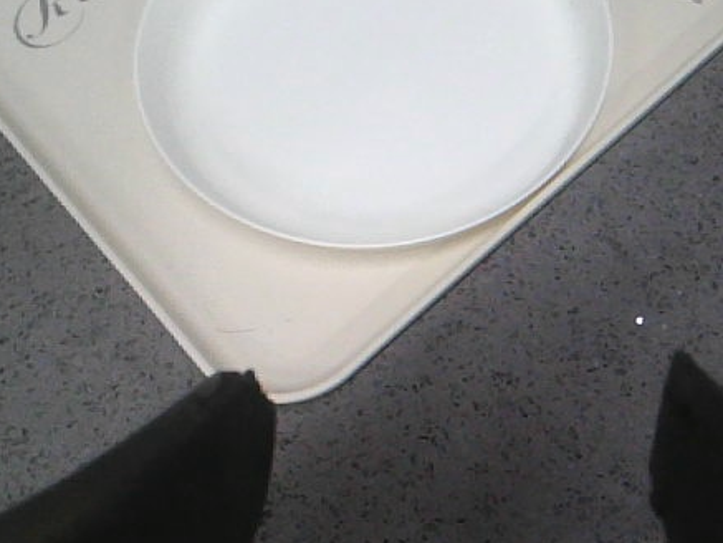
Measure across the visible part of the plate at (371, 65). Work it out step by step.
Actual size ≈ 18.3 cm
Edges: (136, 67), (609, 67)
Apparent size = 609 − 136 = 473 px
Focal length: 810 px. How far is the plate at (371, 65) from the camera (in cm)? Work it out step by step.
Depth = focal length × actual size / apparent size = 810 × 18.3 / 473 = 31.3 cm
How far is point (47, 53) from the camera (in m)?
0.342
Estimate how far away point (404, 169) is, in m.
0.312
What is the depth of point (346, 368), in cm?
27.5
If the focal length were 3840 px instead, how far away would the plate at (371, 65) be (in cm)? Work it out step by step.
Depth = focal length × actual size / apparent size = 3840 × 18.3 / 473 = 148.6 cm
